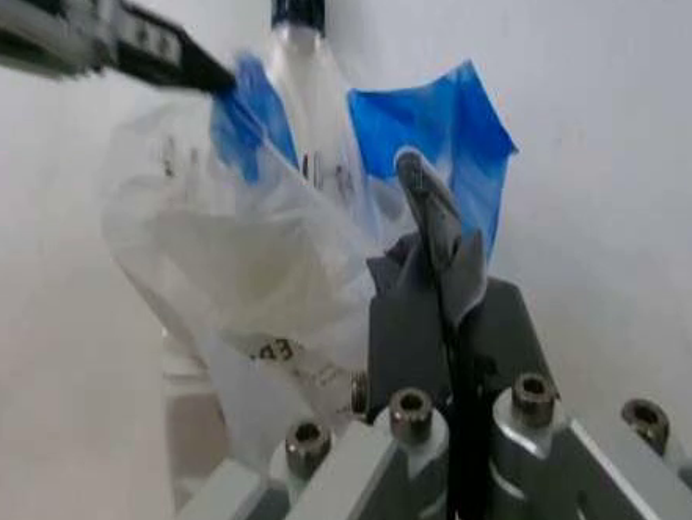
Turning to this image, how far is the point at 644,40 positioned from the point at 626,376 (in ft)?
0.702

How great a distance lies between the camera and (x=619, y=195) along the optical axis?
0.414m

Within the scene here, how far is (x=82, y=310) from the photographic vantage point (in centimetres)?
60.0

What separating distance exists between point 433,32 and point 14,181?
0.487m

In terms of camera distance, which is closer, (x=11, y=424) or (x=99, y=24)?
(x=99, y=24)

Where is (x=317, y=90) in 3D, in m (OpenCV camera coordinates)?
(-0.025, -0.114, 0.462)

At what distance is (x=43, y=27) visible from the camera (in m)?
0.206

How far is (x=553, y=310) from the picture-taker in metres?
0.444

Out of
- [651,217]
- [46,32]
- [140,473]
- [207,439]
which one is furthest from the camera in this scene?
[140,473]

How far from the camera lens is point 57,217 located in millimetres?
590

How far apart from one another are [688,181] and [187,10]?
466 mm

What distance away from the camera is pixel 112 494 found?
62.9 cm

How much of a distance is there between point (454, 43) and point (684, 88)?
18.8cm

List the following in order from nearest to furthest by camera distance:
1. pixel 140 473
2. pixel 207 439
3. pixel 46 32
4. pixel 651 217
pixel 46 32 < pixel 651 217 < pixel 207 439 < pixel 140 473

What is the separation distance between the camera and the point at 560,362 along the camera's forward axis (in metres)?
0.449

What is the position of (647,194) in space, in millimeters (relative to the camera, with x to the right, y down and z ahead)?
(252, -41, 408)

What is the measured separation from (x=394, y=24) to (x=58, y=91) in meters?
0.369

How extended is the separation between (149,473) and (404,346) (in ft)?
1.903

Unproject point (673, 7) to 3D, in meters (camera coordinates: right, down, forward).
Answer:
(0.259, -0.150, 0.382)

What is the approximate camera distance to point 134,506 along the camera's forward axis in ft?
2.040

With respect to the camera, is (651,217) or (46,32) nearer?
(46,32)

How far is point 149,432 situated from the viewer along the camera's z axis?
59.7 centimetres
